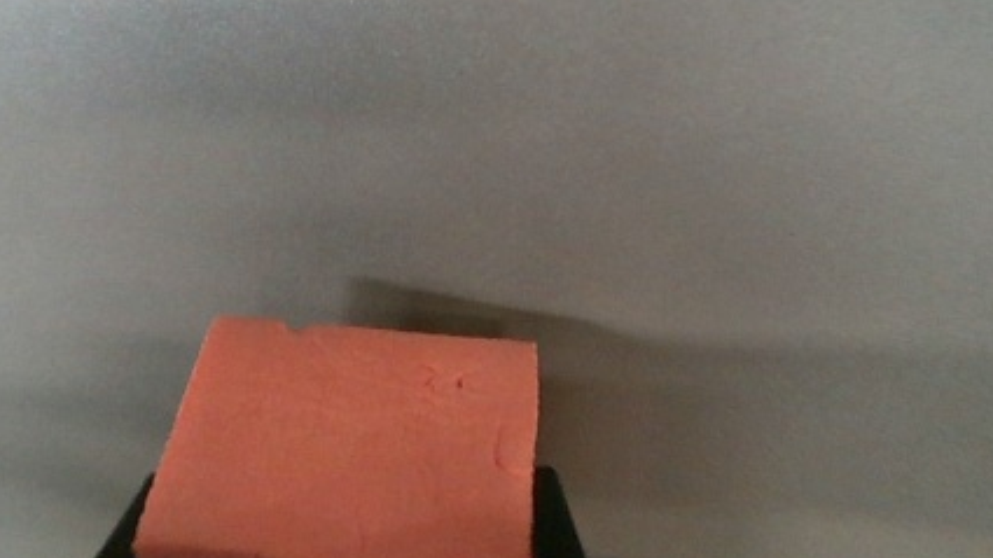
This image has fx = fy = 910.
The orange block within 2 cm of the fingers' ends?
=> no
